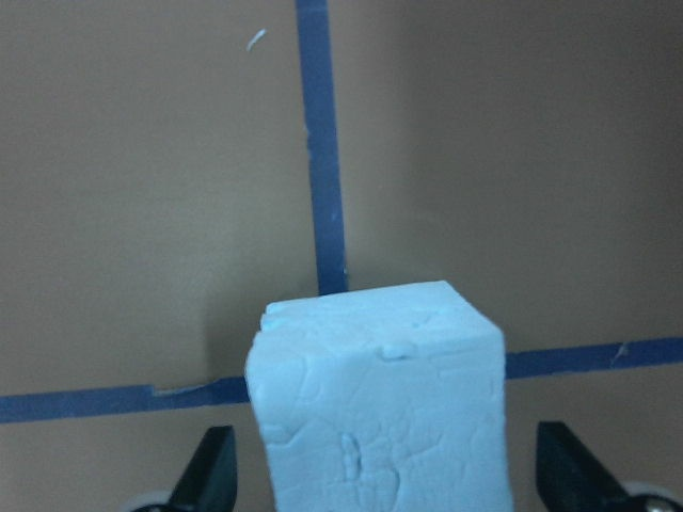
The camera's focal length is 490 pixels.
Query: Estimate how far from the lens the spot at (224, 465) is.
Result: 13.4 cm
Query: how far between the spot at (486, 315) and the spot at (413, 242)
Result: 3.6 cm
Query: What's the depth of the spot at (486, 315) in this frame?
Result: 17.0 cm
